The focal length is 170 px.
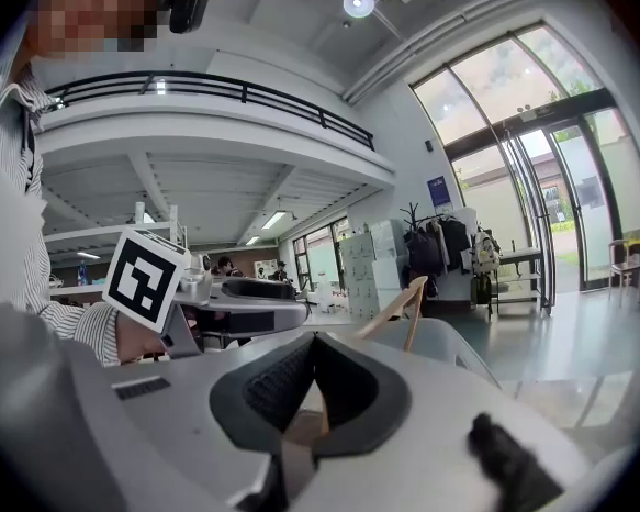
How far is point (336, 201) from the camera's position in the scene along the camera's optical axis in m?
4.001

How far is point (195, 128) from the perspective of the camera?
1083 millimetres

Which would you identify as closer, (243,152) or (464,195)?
(243,152)

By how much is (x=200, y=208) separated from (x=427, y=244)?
13.321 ft

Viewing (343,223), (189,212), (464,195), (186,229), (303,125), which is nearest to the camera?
(186,229)

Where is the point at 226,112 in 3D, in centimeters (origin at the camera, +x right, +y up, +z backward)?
(-92.1, 142.2, -118.6)

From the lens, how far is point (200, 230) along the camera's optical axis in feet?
13.273

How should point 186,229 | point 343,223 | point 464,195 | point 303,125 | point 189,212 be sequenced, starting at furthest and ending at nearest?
point 343,223, point 189,212, point 464,195, point 303,125, point 186,229

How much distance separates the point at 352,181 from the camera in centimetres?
311.5

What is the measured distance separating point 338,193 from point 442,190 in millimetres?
2113

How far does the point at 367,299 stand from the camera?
319.1cm

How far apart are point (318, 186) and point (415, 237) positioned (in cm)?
203.6

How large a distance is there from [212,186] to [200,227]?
2214 mm

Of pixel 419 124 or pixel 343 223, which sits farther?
pixel 343 223

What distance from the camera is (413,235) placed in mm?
2041

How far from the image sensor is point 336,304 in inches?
173.64

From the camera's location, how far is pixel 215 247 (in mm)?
4578

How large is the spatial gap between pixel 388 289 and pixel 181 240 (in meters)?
2.988

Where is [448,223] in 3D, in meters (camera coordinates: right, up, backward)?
(1.892, 0.465, -2.073)

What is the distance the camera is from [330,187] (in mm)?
3225

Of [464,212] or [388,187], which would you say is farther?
[388,187]

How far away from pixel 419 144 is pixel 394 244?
1.879 metres

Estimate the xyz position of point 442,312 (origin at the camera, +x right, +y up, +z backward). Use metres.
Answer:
(2.038, -0.946, -2.330)
